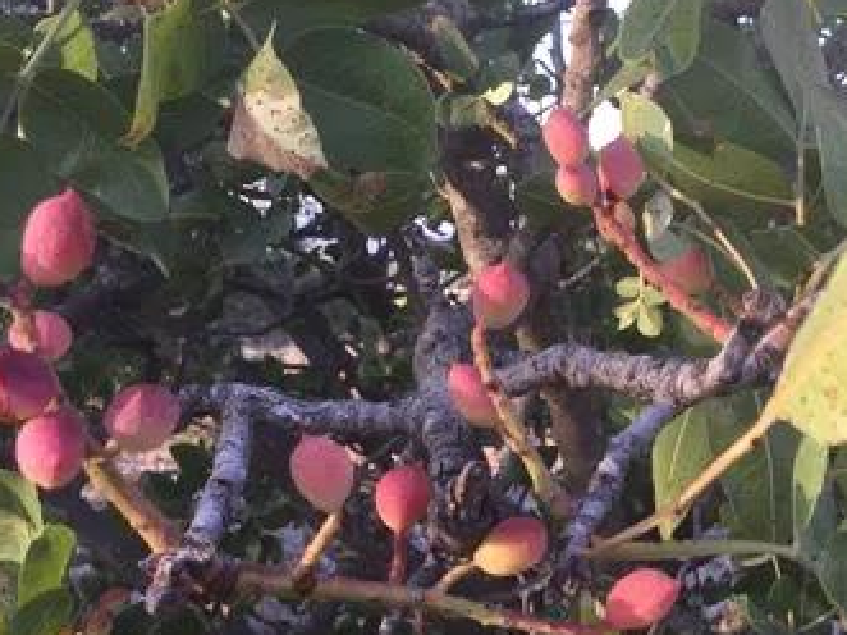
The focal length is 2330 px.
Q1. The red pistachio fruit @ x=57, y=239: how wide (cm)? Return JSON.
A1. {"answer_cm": 1.2}

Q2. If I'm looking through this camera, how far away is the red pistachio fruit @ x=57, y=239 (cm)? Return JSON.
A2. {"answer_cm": 39.0}

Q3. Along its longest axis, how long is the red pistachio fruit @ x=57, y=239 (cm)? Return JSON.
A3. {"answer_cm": 1.7}

